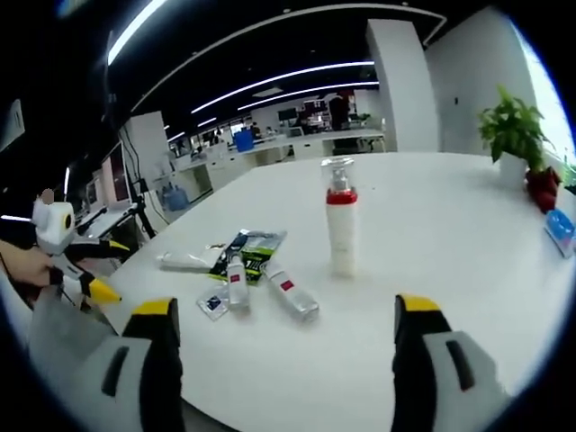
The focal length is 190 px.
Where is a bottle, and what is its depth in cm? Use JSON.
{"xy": [338, 168], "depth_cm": 20.5}
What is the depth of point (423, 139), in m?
1.977
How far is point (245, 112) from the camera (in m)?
5.330
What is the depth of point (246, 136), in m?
2.814
